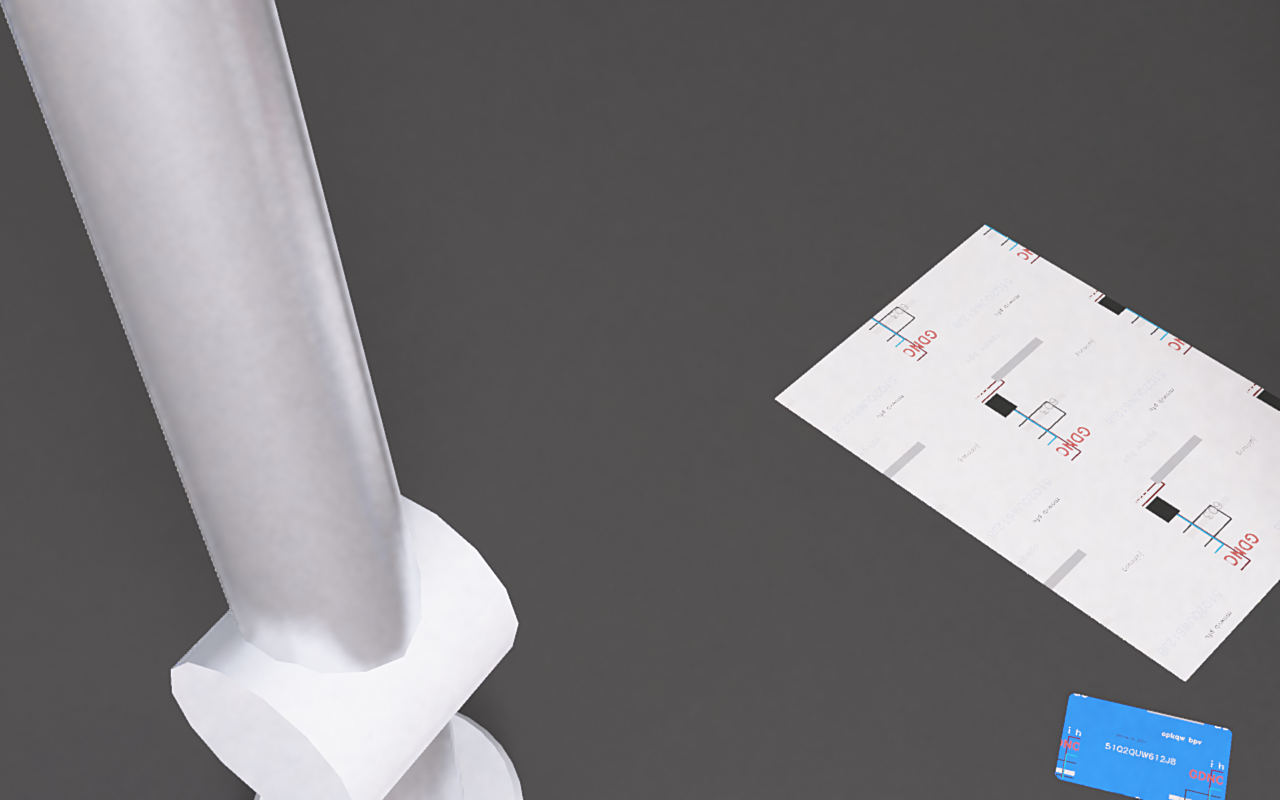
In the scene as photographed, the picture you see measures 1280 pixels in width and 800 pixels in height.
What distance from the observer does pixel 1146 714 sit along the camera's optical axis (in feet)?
3.41

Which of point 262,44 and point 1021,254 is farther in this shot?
point 1021,254

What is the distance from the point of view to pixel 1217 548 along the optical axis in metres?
1.11

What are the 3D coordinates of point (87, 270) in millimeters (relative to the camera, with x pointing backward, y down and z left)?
(-1280, -85, 364)

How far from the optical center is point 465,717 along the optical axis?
1011 millimetres

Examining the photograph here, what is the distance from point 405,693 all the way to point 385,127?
63.3cm

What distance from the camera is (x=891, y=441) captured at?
1.17 meters

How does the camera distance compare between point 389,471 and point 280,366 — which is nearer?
point 280,366

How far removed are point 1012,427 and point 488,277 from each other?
0.35 m

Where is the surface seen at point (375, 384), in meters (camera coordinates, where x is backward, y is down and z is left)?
(-1.208, -0.010, 0.164)

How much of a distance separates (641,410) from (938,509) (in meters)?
0.19

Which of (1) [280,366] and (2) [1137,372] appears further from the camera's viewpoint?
(2) [1137,372]

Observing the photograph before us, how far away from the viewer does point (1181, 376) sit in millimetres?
1197

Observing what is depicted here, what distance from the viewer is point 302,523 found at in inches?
29.09

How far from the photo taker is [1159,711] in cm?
104.1

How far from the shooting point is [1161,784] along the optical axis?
101.1 cm

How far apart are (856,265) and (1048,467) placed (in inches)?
7.84
